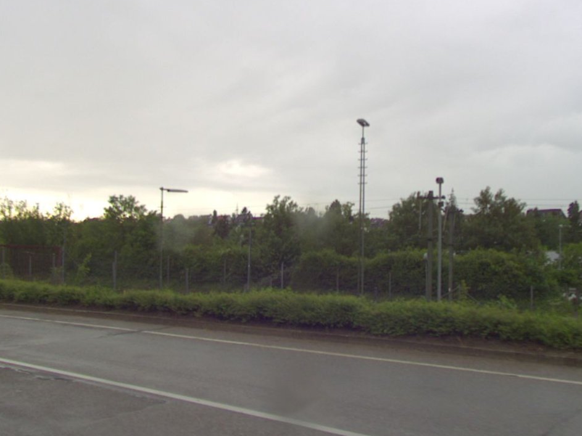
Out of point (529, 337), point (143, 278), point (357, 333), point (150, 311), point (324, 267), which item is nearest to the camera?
point (529, 337)

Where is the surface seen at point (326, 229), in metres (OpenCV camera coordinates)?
(3.88, 1.30, 68.42)

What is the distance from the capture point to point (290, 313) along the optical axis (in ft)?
37.2

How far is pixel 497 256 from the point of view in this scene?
53.2 metres

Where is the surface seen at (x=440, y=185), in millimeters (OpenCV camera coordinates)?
(5850, -1224, 24394)

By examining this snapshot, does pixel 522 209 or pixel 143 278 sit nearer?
pixel 522 209

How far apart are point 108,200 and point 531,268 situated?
52.1m

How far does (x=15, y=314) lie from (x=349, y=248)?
5358cm

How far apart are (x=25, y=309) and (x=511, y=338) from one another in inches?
472

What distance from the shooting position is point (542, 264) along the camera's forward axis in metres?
53.4

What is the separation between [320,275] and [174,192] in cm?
3268

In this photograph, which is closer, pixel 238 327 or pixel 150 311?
pixel 238 327

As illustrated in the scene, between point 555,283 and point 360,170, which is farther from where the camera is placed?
point 555,283

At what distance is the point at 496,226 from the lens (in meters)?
61.9

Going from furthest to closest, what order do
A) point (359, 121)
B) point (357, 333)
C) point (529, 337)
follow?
point (359, 121) → point (357, 333) → point (529, 337)

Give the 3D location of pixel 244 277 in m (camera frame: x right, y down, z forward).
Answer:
(-5.10, 6.26, 66.11)

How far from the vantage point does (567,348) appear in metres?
8.42

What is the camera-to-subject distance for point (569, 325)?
8547mm

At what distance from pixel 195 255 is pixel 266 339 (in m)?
59.8

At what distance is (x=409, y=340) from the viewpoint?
371 inches

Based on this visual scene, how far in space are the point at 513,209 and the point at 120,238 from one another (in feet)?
151

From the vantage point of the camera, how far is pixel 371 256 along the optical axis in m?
65.5

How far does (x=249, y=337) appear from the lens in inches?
418
